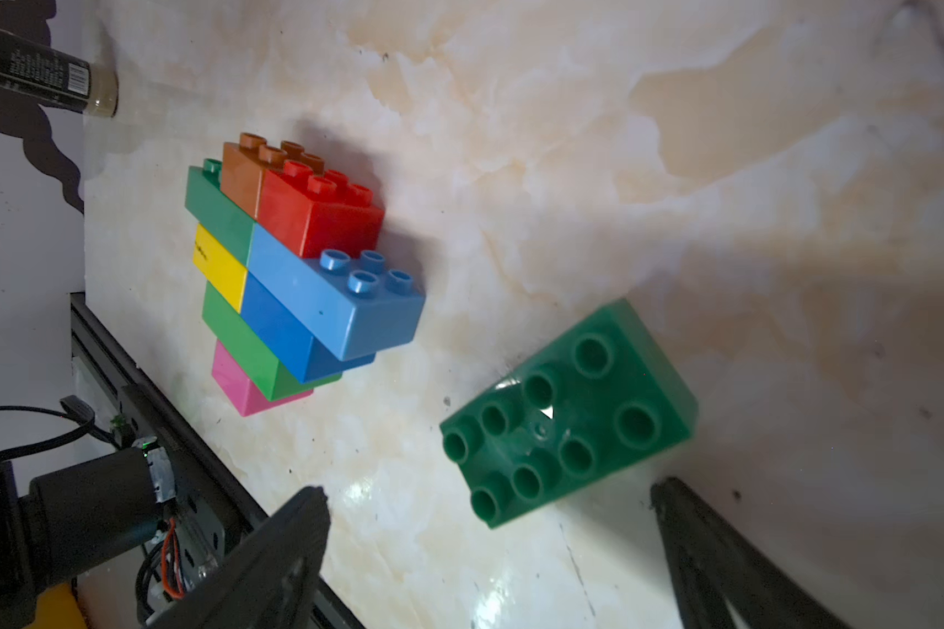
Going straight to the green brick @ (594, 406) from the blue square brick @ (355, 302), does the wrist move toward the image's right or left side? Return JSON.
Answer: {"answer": "right"}
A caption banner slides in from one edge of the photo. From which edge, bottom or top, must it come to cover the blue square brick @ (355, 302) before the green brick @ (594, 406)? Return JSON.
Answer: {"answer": "top"}
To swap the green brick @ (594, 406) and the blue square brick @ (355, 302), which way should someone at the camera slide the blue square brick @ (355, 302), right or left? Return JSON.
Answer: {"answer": "right"}
